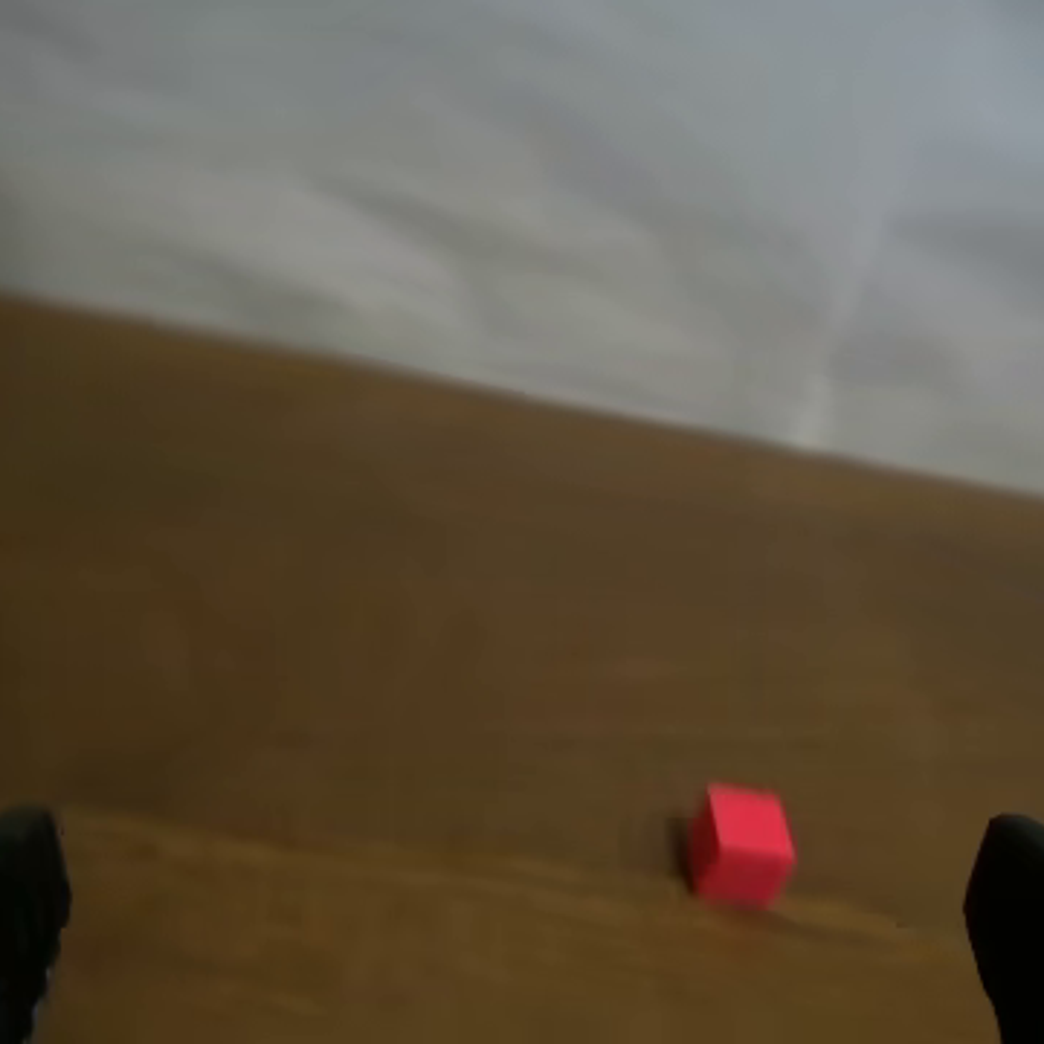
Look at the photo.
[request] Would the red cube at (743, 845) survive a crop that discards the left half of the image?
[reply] yes
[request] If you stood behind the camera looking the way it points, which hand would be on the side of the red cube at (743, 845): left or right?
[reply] right
